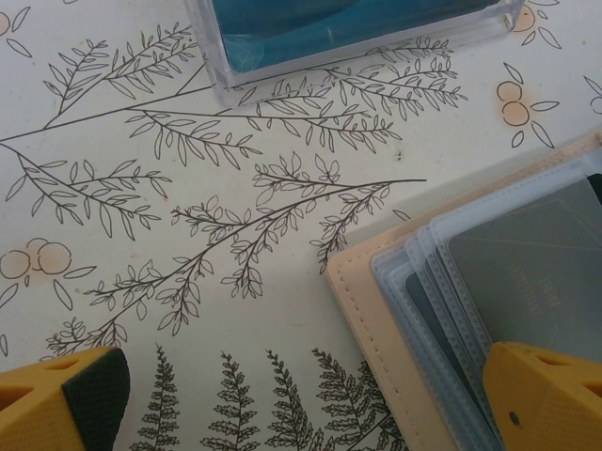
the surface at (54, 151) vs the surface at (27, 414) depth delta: 0.047 metres
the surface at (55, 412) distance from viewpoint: 0.069 metres
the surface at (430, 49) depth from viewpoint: 0.125 metres
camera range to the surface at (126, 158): 0.111 metres
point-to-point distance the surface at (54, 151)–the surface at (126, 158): 0.021 metres
